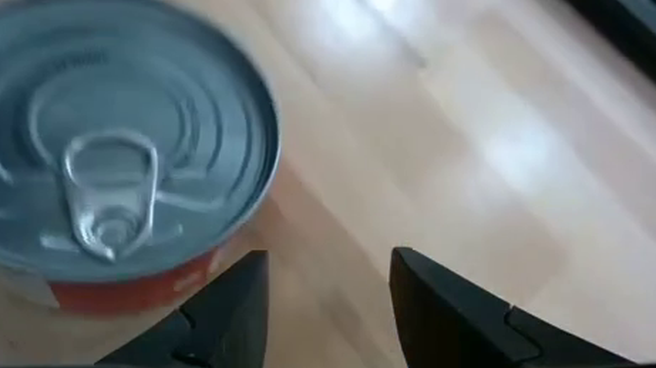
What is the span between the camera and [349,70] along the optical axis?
201mm

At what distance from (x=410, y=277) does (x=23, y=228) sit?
8.0cm

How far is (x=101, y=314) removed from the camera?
116mm

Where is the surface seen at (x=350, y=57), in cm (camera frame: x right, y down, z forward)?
(1.0, -5.6, 20.6)

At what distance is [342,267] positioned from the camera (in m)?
0.152

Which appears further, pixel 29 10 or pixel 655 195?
pixel 655 195

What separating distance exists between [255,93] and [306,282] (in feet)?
0.197

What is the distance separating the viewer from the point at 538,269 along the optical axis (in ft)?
0.585

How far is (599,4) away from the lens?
0.274 meters

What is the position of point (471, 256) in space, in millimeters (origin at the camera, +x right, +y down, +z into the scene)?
(52, 26, 171)

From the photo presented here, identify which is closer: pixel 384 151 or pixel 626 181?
pixel 384 151

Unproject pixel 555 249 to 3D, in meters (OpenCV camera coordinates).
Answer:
(0.089, 0.026, 0.187)

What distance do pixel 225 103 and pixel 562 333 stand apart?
9.4 centimetres

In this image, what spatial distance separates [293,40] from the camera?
0.200 m

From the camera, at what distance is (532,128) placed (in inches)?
8.73

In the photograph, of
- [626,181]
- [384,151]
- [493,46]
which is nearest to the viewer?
[384,151]

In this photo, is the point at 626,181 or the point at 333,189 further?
the point at 626,181

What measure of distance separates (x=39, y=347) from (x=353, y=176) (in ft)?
0.368

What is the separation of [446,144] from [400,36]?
0.063 m

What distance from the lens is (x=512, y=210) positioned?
0.622ft

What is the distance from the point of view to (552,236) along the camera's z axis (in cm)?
19.0

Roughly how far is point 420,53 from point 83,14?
0.498ft

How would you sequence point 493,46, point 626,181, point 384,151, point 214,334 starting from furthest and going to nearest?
1. point 493,46
2. point 626,181
3. point 384,151
4. point 214,334
